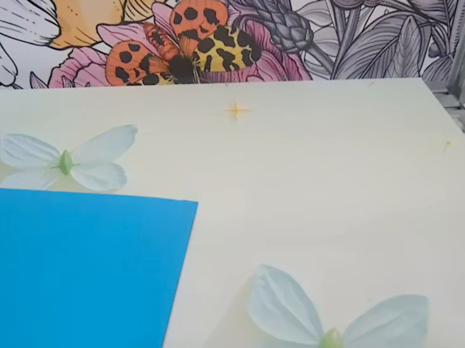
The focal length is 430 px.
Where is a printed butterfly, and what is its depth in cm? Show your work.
Position in the image: (204, 46)
Edges: (106, 63), (234, 28)
Size in pixels = sqrt((234 - 106)^2 + (63 - 28)^2) = 133 px
True size: about 13.4 cm
Distance = focal length * true size / size in pixels = 430 * 13.4 / 133 = 43.3 cm
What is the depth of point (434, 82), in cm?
51.0
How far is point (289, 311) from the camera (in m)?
0.26
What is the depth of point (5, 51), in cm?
40.5
